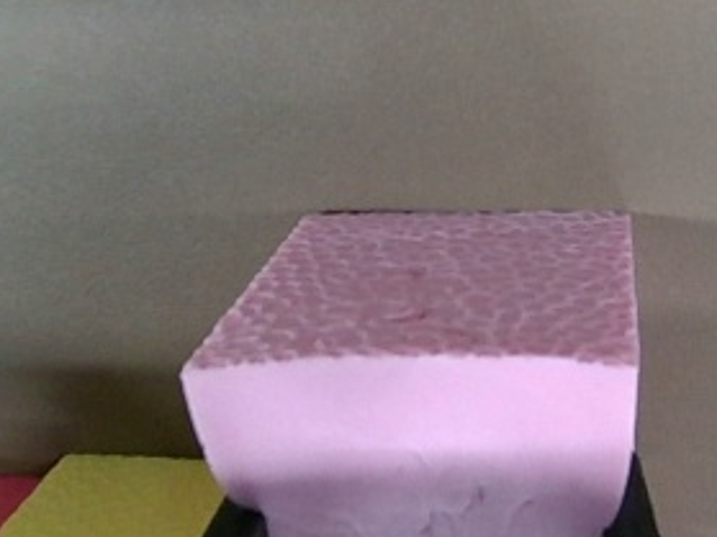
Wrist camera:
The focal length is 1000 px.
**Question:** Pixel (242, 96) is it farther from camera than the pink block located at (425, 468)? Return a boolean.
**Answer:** True

